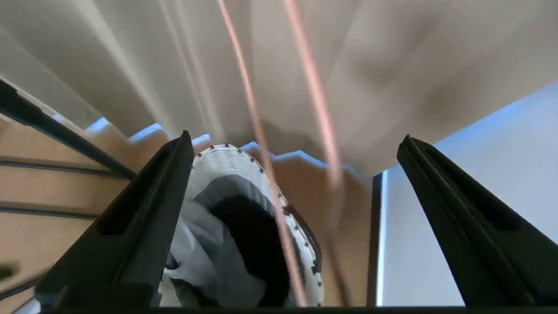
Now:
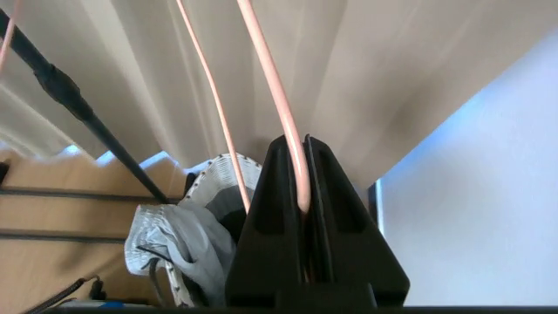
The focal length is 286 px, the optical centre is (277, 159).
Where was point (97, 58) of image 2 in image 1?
[63, 26]
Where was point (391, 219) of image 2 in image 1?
[396, 213]
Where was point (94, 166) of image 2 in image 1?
[84, 136]
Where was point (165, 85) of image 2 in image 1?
[149, 60]
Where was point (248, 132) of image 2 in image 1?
[247, 112]
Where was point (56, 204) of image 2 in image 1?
[44, 176]
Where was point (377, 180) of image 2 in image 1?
[385, 170]
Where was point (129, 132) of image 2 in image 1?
[117, 104]
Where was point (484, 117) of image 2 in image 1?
[523, 124]
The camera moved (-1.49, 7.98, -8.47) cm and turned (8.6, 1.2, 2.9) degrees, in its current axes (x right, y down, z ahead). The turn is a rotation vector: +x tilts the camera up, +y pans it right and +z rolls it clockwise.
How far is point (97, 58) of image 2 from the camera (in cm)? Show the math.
Same point in image 1: (63, 26)
Lens distortion: small
Corrected for the turn = (63, 26) rotated by (-8.6, -1.2, -2.9) degrees = (60, 84)
Parallax in x = 60 − 97 = -37 px
Pixels from centre = 60 − 277 = -217 px
Depth = (focal length × move right − pixels from centre × move ahead) ÷ parallax = (286 × (-1.49) − (-217) × (-8.47)) ÷ (-37) = (-426.14 − 1837.99) ÷ (-37) = -2264.13 ÷ (-37) = 61.2 cm
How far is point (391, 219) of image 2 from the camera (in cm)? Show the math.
Same point in image 1: (396, 213)
Lens distortion: small
Corrected for the turn = (396, 213) rotated by (-8.6, -1.2, -2.9) degrees = (397, 252)
Parallax in y = 252 − 219 = 33 px
Pixels from centre = 252 − 159 = 93 px
Depth = (focal length × move down − pixels from centre × move ahead) ÷ parallax = (286 × 7.98 − 93 × (-8.47)) ÷ 33 = (2282.28 − (-787.71)) ÷ 33 = 3069.99 ÷ 33 = 93.0 cm
